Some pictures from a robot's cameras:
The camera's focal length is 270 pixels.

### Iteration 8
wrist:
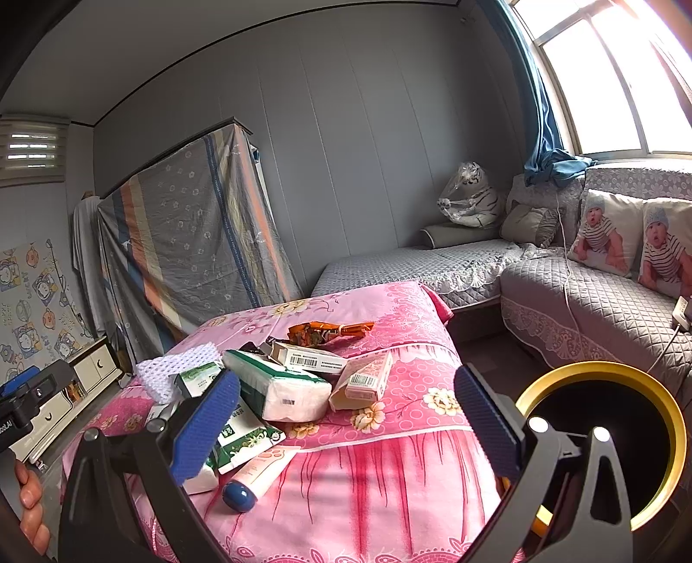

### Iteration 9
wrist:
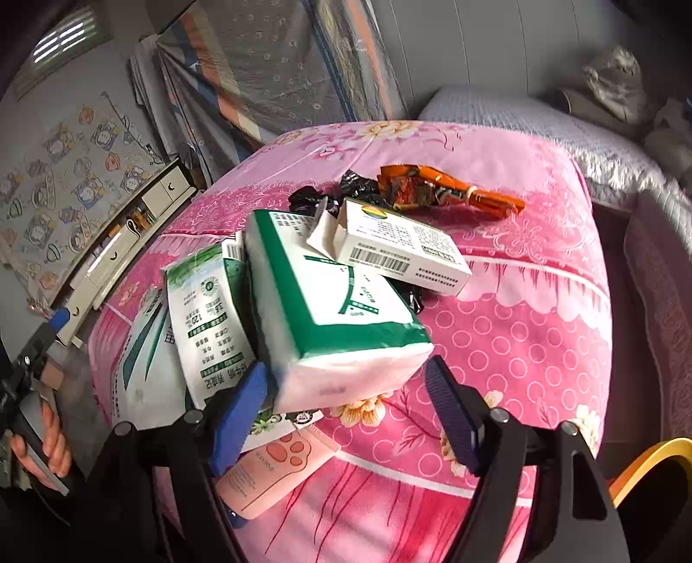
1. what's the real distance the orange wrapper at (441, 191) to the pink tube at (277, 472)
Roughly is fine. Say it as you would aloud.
one foot
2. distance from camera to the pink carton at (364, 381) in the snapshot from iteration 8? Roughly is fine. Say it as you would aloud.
one foot
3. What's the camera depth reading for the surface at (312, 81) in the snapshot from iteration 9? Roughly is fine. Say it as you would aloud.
four feet
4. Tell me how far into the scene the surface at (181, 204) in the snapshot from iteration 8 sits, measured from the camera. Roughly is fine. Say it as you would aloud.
five feet
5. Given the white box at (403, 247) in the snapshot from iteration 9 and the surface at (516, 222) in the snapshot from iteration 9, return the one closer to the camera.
the white box at (403, 247) in the snapshot from iteration 9
